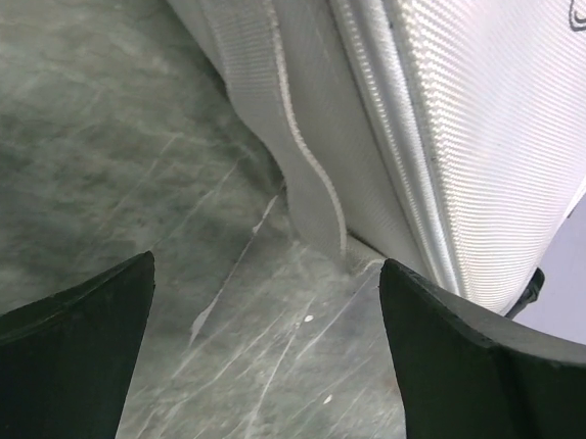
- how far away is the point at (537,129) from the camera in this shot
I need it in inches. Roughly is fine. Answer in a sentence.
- In camera coordinates, the point at (537,129) has a depth of 6 inches.
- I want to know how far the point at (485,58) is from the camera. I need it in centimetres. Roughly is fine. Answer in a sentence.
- The distance from the camera to the point at (485,58) is 11 centimetres.
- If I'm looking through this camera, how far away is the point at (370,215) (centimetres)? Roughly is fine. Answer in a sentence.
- In this image, the depth of the point at (370,215) is roughly 15 centimetres.
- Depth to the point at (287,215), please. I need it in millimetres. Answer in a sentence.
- Seen from the camera, the point at (287,215) lies at a depth of 218 millimetres.
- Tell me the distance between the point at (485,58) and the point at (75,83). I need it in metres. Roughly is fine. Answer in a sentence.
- The direct distance between the point at (485,58) and the point at (75,83) works out to 0.13 metres.
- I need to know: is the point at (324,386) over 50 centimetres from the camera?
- no
